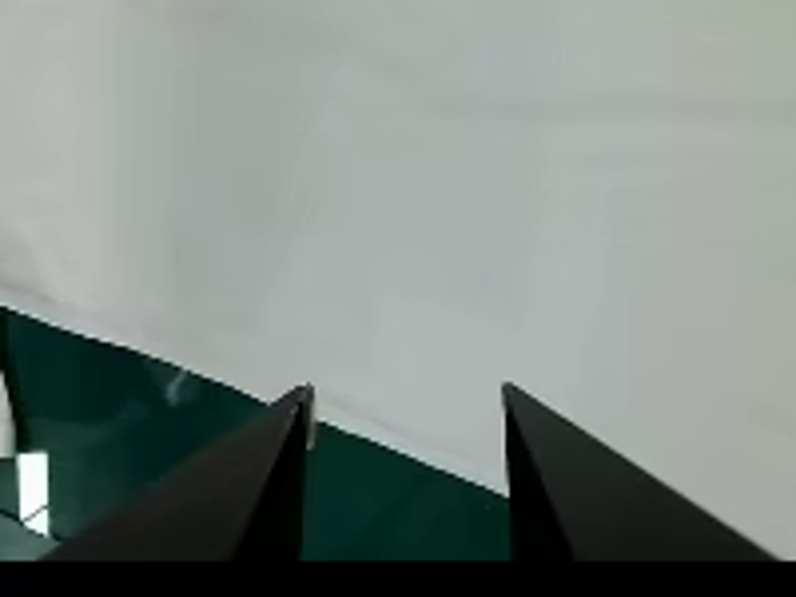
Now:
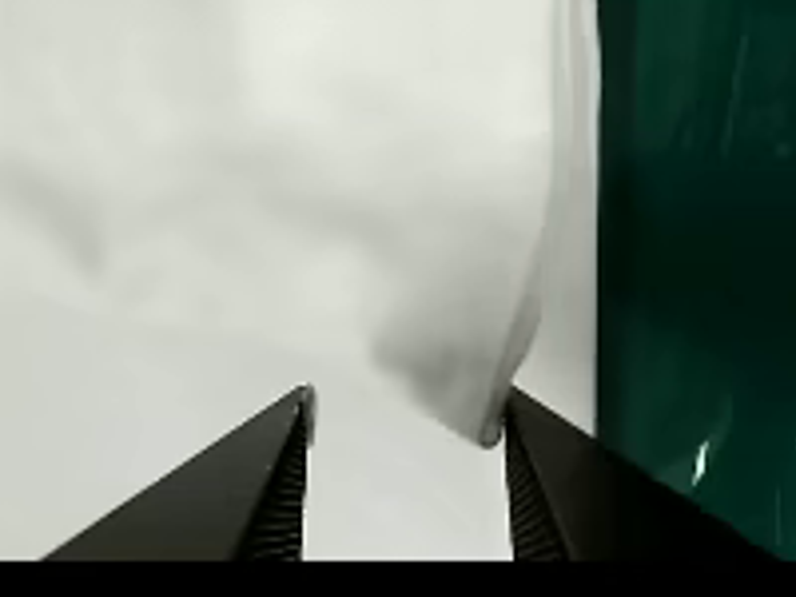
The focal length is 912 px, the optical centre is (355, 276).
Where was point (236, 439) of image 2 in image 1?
on the gripper
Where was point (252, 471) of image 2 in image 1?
on the gripper
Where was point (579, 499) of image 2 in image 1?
on the gripper
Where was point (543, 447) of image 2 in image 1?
on the gripper
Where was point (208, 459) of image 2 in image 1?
on the gripper
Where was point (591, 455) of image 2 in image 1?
on the gripper
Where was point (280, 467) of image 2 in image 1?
on the gripper
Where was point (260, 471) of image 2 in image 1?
on the gripper
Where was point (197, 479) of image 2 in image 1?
on the gripper
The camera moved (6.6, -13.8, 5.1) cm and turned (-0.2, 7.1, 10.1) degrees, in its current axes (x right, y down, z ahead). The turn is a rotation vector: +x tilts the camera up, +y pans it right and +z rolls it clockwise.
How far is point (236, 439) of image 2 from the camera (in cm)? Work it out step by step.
In image 1: it moves with the camera, so can't triangulate
Depth ≈ 14.1 cm
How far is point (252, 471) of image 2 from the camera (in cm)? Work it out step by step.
In image 1: it moves with the camera, so can't triangulate
Depth ≈ 12.9 cm
